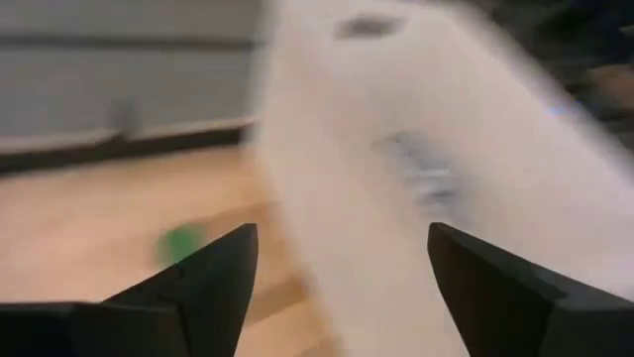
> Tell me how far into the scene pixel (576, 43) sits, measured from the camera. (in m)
3.446 m.
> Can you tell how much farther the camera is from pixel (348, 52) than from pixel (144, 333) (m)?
0.369 m.
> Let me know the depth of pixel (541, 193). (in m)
0.388 m.
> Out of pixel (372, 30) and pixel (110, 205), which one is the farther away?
Pixel (372, 30).
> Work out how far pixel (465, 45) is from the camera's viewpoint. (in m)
0.435 m.
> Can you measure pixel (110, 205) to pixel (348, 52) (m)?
0.334 m.
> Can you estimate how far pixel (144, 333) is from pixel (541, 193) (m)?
0.452 m.
